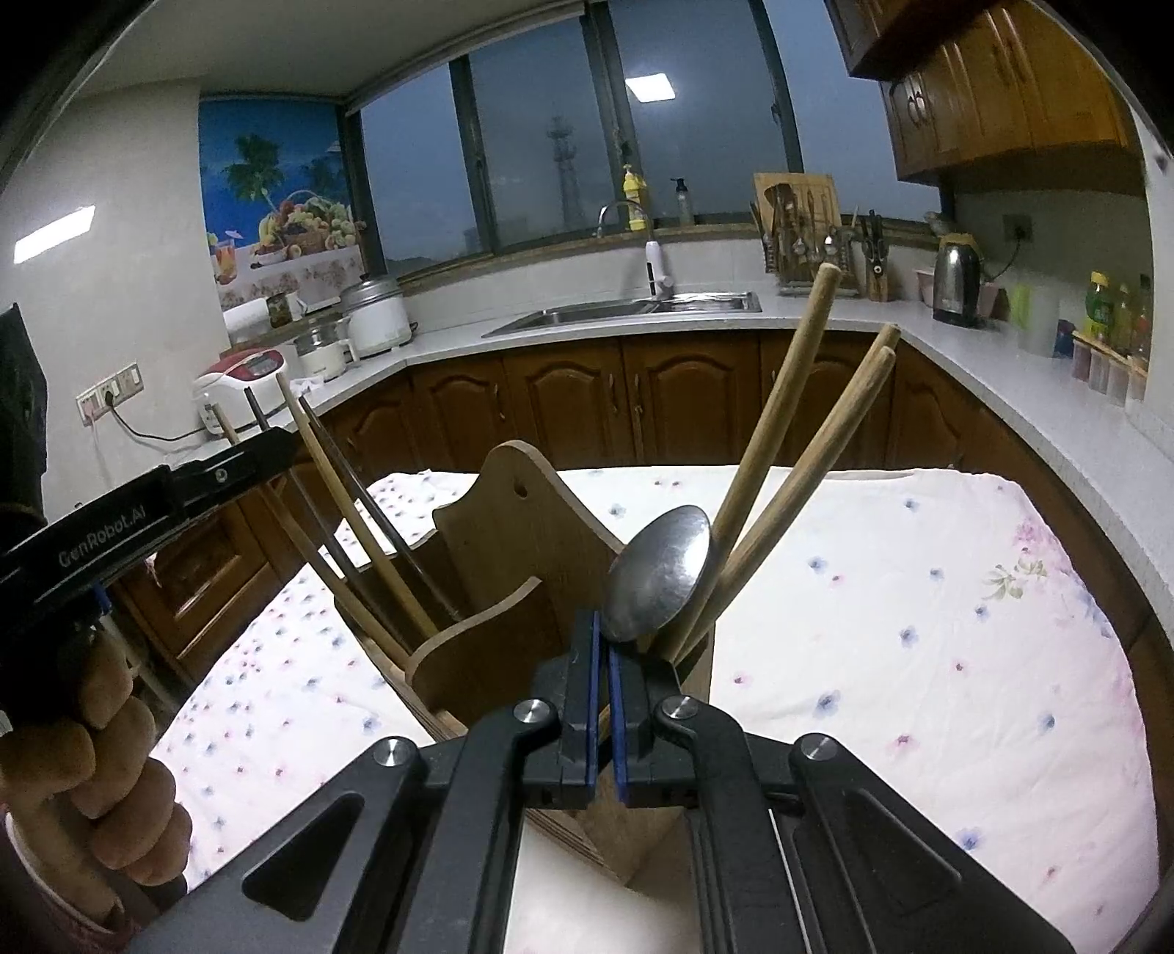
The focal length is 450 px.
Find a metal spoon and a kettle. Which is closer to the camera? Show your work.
Metal spoon: at (654, 574), depth ~ 10.0 cm
Kettle: at (952, 289), depth ~ 79.1 cm
Comparison: 10.0 < 79.1
Closer to the camera: metal spoon
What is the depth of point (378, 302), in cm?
145.2
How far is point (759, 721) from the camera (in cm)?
23.0
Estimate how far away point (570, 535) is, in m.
0.149
